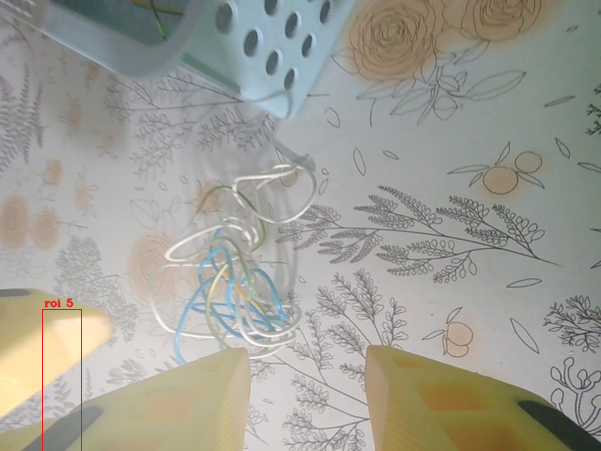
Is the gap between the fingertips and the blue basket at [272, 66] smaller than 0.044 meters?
No
